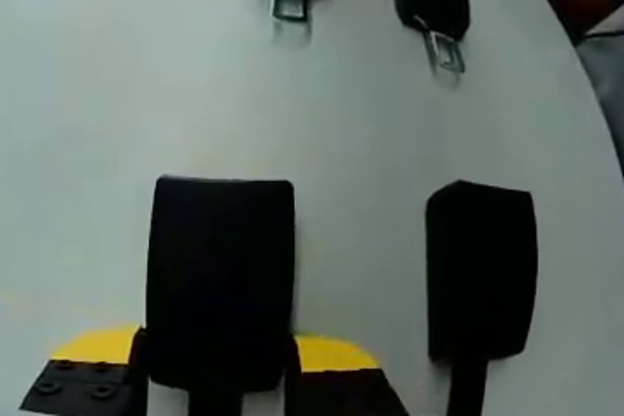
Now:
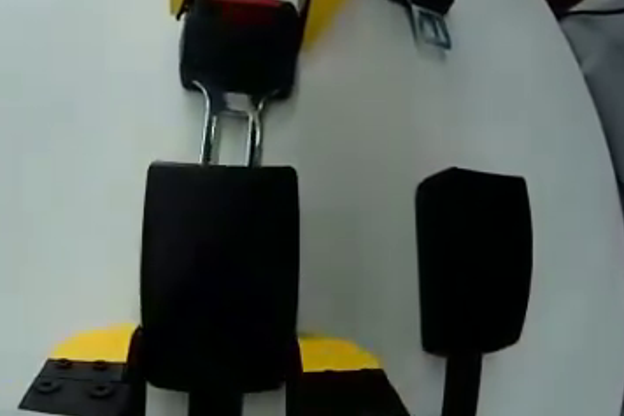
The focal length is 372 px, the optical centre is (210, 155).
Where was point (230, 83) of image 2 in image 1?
moved
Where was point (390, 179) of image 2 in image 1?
[400, 192]
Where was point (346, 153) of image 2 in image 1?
[358, 166]
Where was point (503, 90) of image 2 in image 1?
[516, 111]
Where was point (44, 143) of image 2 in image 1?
[76, 143]
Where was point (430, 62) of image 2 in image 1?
[443, 84]
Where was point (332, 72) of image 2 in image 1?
[348, 91]
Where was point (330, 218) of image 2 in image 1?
[341, 226]
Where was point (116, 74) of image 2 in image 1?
[147, 85]
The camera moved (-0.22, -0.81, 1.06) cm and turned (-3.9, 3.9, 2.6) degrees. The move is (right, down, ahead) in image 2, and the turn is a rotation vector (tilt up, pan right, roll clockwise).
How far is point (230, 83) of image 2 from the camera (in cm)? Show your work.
In image 1: it moved, so can't triangulate
Depth by eye: about 15.0 cm
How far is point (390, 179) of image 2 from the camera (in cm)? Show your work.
In image 1: (400, 192)
Lens distortion: too large to triangulate
Depth by eye: about 14.8 cm
